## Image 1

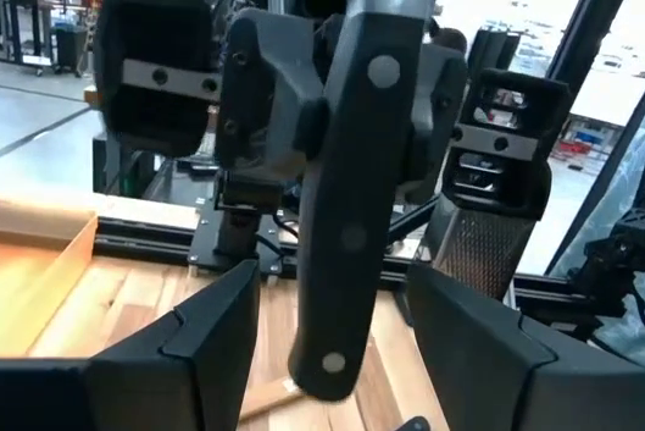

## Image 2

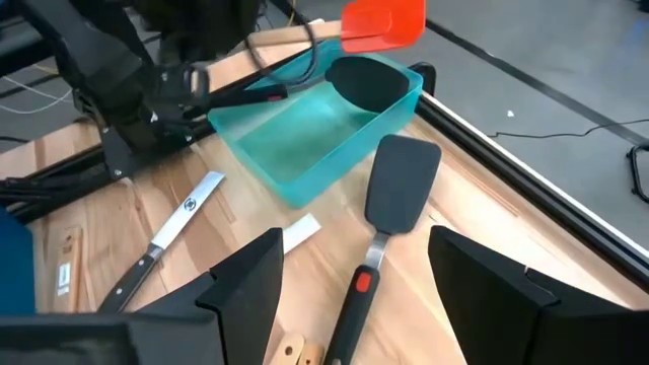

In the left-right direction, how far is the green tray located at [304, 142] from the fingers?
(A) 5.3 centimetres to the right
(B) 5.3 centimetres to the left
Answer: B
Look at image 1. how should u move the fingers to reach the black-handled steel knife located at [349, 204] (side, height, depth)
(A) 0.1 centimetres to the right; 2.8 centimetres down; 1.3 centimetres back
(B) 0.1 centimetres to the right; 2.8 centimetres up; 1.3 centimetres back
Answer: B
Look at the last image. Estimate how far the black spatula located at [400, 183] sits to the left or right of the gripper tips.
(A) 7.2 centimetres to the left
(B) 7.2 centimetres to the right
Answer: B
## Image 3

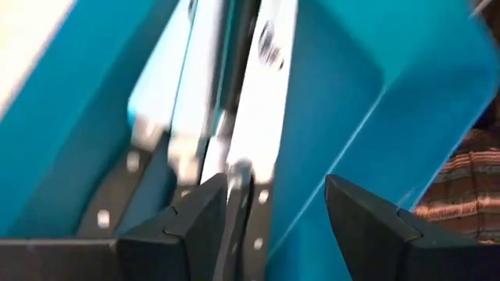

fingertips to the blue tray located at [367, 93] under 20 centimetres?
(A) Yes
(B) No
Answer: A
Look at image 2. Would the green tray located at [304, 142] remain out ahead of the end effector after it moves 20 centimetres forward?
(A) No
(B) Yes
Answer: B
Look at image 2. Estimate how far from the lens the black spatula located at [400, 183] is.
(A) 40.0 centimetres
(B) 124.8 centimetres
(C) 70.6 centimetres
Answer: A
